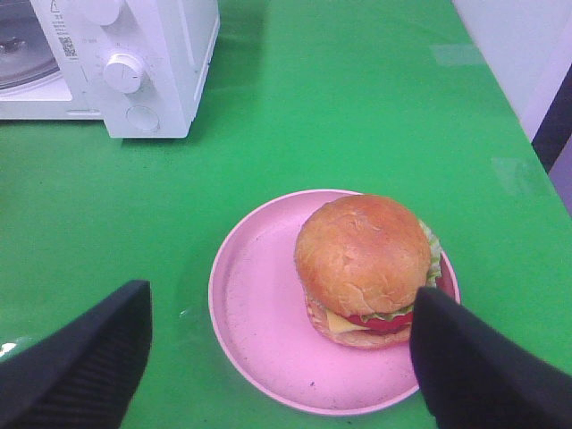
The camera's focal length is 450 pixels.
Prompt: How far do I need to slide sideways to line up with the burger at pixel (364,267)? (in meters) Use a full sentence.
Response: The lateral move that lines the hand up with the burger at pixel (364,267) is 0.057m to the right.

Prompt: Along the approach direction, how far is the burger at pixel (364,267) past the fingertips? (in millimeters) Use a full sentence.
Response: The along-axis distance from the fingertips to the burger at pixel (364,267) works out to 167mm.

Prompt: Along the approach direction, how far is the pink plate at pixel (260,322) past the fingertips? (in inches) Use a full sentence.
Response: Counting only the direction the gripper points, the pink plate at pixel (260,322) is ahead of the jaw tips by 8.5in.

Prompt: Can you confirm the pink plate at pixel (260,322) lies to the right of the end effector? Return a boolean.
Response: false

